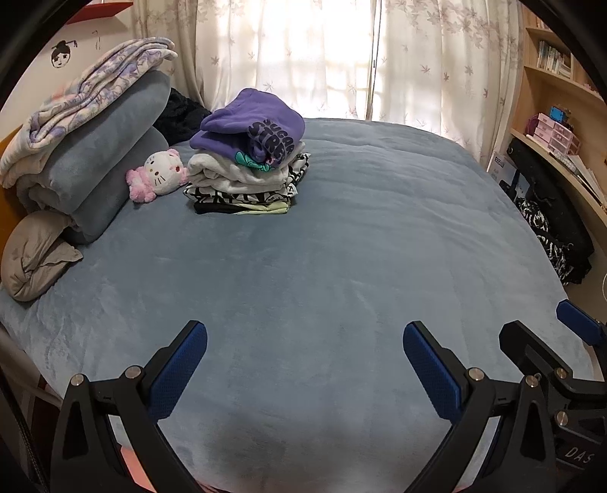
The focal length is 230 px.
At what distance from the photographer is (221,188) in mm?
541

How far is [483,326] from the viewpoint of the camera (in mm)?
339

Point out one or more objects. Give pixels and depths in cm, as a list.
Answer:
- bed (342, 247): 48.5 cm

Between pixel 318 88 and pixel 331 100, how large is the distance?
10.4 cm

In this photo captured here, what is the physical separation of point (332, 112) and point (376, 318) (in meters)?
1.22

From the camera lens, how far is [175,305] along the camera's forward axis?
0.38 m

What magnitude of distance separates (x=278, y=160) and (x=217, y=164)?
5.91 inches

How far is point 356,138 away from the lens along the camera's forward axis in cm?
91.2

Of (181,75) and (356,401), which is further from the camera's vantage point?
(181,75)

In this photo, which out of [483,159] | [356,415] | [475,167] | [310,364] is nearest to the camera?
[356,415]

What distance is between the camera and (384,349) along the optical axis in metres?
0.33

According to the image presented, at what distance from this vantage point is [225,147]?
1.525ft

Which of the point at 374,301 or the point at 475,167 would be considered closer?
the point at 374,301

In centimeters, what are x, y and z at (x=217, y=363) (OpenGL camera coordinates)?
(-13.1, -16.4, -31.5)

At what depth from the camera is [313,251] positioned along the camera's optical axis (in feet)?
1.56

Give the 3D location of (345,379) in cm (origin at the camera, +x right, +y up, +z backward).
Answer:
(6.2, -17.7, -29.9)

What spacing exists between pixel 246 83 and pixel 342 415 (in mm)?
1476

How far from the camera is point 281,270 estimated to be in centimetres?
44.3
